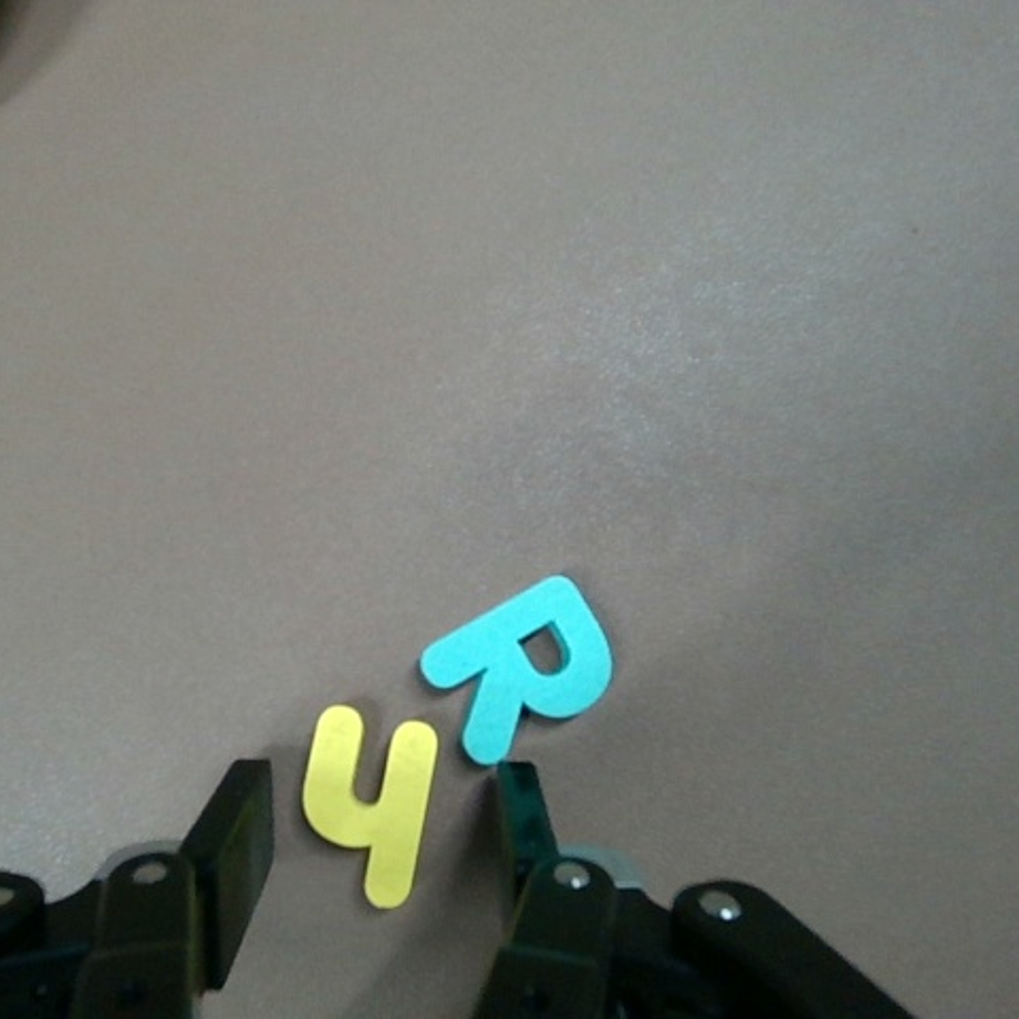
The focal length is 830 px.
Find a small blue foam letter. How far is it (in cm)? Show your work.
Location: (482, 648)
Endpoints: (474, 697), (600, 625)
Size in the image = √((600 − 474)² + (697 − 625)²) = 145 px
True size ≈ 2.9 cm
Depth = focal length × true size / size in the image = 830 × 2.9 / 145 = 16.6 cm
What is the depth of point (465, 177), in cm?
18.5
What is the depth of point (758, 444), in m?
0.174
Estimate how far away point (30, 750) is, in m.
0.159
